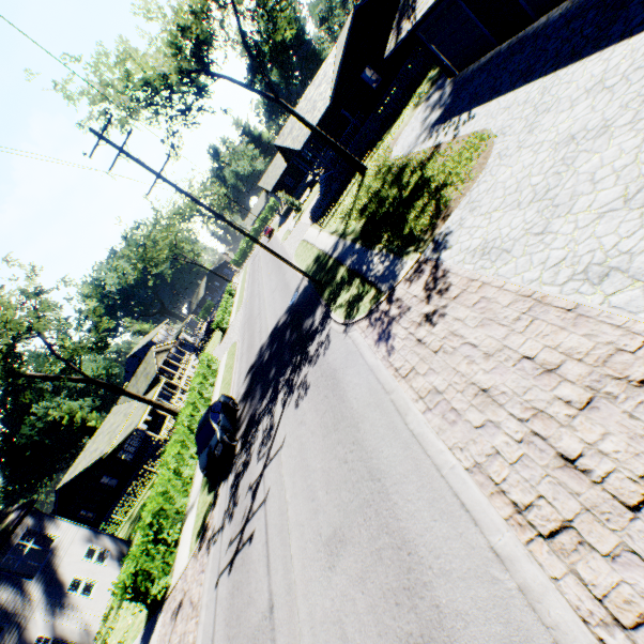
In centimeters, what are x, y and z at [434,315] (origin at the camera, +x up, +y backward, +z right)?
(17, -850, 276)

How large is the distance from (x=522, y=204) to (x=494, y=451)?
5.79 metres

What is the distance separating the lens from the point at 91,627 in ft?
62.3

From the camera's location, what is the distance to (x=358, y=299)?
12891 millimetres

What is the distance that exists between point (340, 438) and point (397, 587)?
3.85 meters

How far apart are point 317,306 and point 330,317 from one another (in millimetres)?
2467

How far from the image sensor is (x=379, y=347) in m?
9.95

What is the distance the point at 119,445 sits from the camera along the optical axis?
3394 cm

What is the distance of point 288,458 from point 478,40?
19.3 meters

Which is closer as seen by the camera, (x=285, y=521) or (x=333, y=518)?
(x=333, y=518)

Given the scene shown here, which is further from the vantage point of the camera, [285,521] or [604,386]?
[285,521]

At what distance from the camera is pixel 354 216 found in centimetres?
1986

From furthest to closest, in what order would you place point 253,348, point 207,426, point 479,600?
1. point 253,348
2. point 207,426
3. point 479,600

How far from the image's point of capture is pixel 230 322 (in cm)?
4392

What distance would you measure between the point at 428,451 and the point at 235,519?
8.56 metres

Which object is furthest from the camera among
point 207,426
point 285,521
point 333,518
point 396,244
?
point 207,426

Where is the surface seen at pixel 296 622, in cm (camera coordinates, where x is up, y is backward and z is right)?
(-610, -698, -52)

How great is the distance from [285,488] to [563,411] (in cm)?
789

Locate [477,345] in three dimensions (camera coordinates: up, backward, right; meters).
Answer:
(-0.46, -6.83, 3.06)

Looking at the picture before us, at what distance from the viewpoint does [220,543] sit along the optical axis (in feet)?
38.7

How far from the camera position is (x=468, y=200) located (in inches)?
403

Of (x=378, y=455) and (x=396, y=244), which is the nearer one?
(x=378, y=455)

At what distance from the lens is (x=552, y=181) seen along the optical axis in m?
7.64
